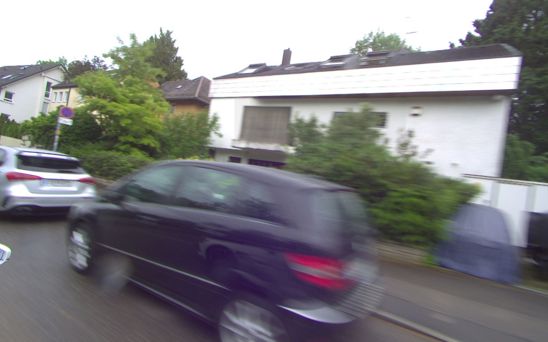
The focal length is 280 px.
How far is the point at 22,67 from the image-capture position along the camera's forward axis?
43552mm

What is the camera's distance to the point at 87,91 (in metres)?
15.1

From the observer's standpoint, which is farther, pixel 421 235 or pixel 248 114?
pixel 248 114

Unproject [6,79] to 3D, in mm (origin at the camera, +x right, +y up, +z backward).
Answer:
(-35810, 12744, -37530)

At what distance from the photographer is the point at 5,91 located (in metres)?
35.4

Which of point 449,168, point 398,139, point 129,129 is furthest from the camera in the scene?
point 129,129

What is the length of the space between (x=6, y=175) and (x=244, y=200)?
566 centimetres

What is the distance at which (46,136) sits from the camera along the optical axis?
15838mm

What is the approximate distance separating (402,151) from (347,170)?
4442 mm

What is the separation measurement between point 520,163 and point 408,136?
9490 mm

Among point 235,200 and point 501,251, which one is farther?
point 501,251

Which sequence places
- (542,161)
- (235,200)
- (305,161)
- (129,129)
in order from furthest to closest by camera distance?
(542,161) > (129,129) > (305,161) > (235,200)

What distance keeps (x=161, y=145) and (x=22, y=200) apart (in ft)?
46.1

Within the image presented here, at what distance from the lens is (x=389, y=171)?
6313 mm

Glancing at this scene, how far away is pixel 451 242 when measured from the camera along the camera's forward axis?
18.8ft

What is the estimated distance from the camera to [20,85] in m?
36.5

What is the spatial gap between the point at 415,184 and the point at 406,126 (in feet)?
20.7

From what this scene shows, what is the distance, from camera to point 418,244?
594cm

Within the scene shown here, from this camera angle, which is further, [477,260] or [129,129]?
[129,129]

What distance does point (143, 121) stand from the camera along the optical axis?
13.7 m

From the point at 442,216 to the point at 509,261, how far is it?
1.33 meters

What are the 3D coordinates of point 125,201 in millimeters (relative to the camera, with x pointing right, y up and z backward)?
(-1740, -253, -3265)

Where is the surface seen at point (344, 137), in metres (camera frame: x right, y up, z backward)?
(2.01, 1.16, -8.19)
